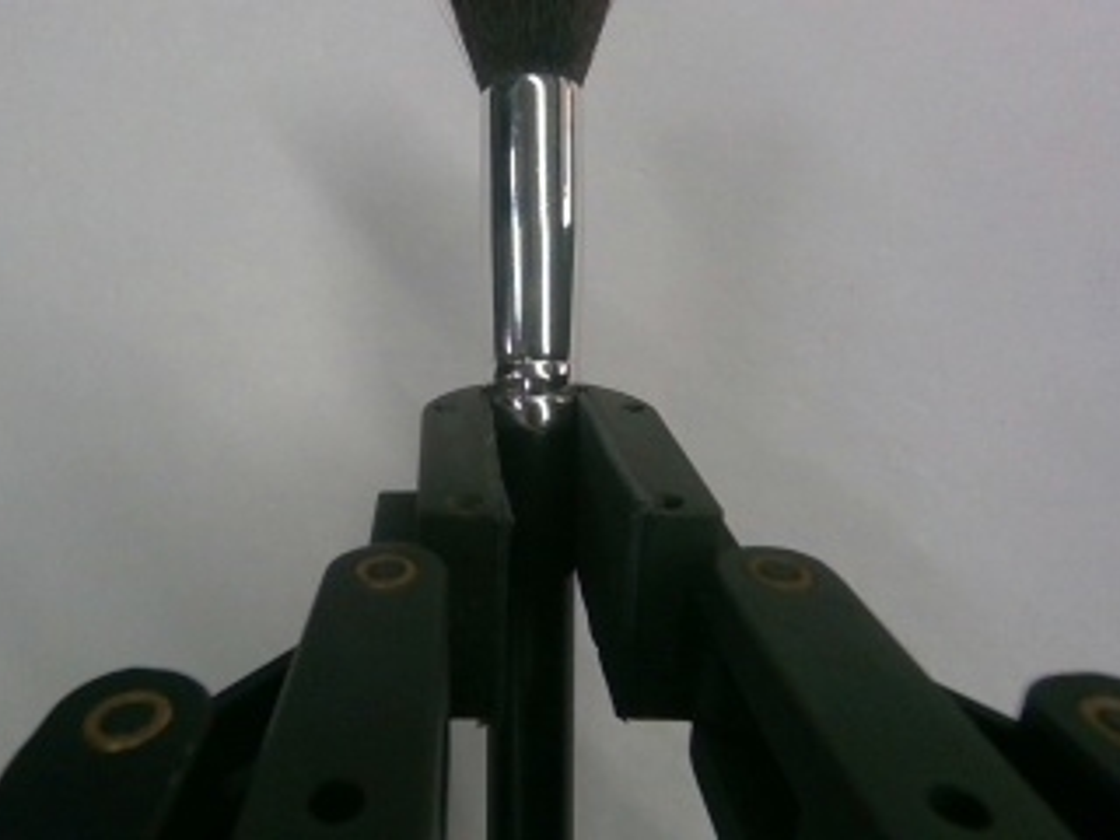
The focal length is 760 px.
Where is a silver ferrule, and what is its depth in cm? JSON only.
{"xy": [530, 99], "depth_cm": 8.7}
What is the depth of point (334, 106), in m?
0.179
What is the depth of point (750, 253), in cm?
16.4
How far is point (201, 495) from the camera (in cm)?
15.6
